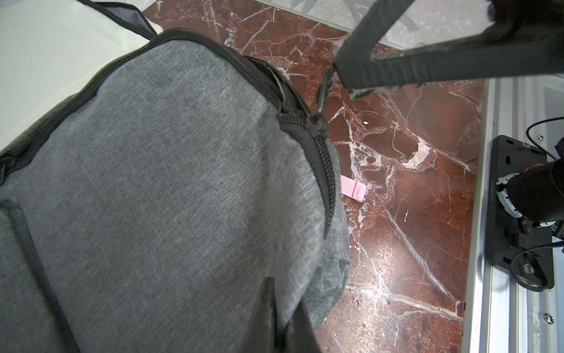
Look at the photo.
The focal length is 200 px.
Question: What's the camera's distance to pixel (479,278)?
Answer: 24.7 centimeters

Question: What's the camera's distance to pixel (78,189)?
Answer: 14.1 centimeters

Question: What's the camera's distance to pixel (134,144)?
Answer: 14.2 centimeters

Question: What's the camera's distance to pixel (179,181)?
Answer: 13.1 centimeters

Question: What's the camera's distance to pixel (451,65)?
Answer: 7.2 centimeters

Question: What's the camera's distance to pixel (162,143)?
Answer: 14.0 centimeters

